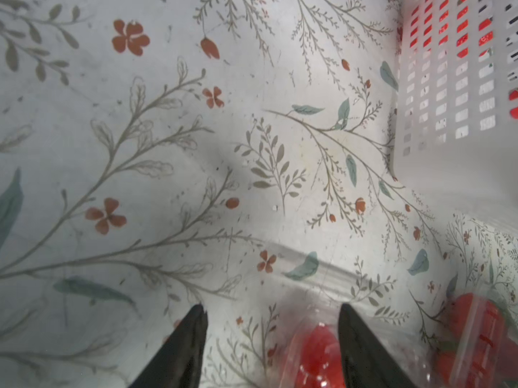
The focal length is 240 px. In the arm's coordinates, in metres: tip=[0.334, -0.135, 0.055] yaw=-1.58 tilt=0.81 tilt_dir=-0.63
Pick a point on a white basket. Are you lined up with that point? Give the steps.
White basket: pixel (517, 172)
Where the gripper would land if lowered vertically: (231, 291)
Gap right in the picture ≈ 0.106 m
Gap up in the picture ≈ 0.055 m
Picture right, in the arm's axes = (cos(yaw), sin(yaw)) = (cos(-1.58), sin(-1.58)) = (-0.009, -1.000)
Picture up, in the arm's axes = (-sin(yaw), cos(yaw)) = (1.000, -0.009)
Move = gap right × picture right + gap up × picture up = 0.106 × (-0.009, -1.000) + 0.055 × (1.000, -0.009) = (0.054, -0.106) m
Target = tip + move = (0.334, -0.135) + (0.054, -0.106) = (0.388, -0.241) m
Distance to move = √(0.054² + (-0.106)²) = 0.119 m
Lined up (within 0.02 m)? 0.119 ≥ 0.02, so no
